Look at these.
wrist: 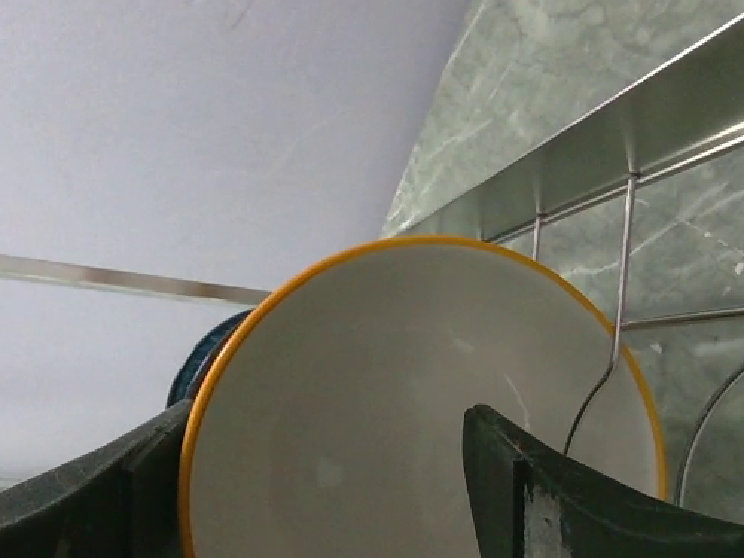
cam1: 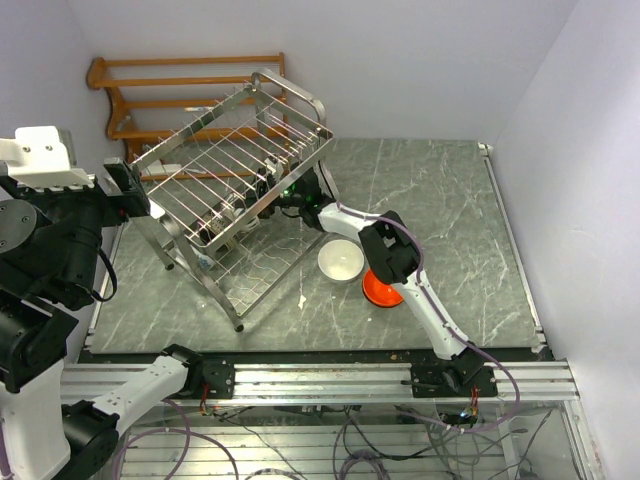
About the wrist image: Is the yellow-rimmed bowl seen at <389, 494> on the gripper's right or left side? Right
